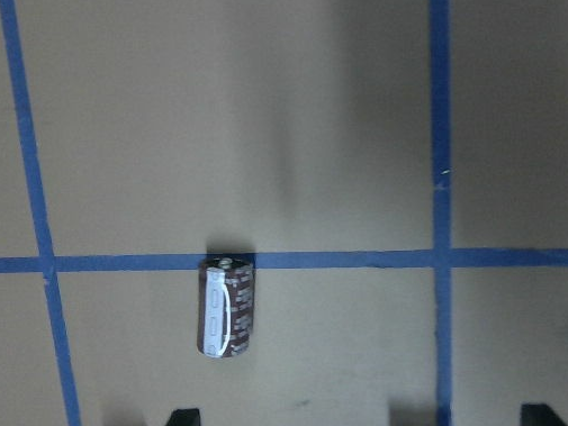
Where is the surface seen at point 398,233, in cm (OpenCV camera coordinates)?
(6.6, 1.2, 29.5)

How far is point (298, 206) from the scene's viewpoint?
30.5 cm

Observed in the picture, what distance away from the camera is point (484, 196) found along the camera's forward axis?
0.28m

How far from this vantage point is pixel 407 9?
275 millimetres

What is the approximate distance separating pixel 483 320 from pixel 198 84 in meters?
0.21

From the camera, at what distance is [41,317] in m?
0.35

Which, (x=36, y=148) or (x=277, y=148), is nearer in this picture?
(x=277, y=148)

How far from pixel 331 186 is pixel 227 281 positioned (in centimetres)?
8.1

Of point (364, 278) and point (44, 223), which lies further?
point (44, 223)

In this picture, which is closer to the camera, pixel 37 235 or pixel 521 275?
pixel 521 275

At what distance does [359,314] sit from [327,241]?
0.05 meters

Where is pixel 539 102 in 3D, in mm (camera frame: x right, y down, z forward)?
(134, -58, 267)

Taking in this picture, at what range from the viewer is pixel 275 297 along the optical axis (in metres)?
0.32

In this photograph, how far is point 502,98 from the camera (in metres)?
0.27

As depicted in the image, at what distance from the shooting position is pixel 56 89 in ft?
1.05

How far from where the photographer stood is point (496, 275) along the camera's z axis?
285mm

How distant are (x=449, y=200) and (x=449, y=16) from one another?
9.8cm

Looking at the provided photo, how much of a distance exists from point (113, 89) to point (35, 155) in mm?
66

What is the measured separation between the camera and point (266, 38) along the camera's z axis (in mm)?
292

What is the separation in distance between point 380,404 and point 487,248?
0.381 feet

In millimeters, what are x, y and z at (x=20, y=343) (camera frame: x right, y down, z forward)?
(-175, 87, 356)
